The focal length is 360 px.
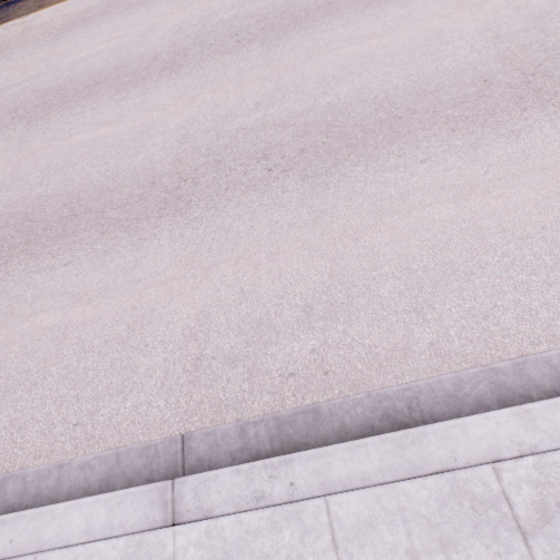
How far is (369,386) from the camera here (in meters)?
3.33

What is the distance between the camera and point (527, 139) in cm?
439

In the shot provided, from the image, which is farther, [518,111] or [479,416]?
[518,111]

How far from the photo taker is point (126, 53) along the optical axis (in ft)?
25.7

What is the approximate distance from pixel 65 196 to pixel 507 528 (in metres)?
6.75

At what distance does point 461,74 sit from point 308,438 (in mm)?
5376

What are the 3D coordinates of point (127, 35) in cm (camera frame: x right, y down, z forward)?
(-356, -570, 830)

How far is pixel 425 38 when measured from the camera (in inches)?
229

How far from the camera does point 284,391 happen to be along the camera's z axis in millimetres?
3463

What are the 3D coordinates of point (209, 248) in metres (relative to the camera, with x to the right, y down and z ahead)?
(-0.91, -0.40, 4.56)

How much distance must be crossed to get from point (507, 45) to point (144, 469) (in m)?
7.24

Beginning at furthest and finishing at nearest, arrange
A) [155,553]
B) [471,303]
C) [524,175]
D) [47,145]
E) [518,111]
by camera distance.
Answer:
[47,145], [518,111], [524,175], [471,303], [155,553]

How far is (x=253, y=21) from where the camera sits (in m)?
7.33

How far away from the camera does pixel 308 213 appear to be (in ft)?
14.8

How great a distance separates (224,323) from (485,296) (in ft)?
8.86

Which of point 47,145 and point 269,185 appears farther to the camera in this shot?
point 47,145

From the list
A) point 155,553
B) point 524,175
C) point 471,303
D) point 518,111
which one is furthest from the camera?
point 518,111

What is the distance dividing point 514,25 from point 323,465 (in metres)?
6.79

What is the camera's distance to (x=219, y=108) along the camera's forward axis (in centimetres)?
606

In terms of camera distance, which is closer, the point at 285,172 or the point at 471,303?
the point at 471,303

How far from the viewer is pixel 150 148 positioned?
5901 mm

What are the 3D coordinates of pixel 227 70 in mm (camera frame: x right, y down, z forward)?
(-975, -3856, 6603)

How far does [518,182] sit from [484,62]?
7.62ft
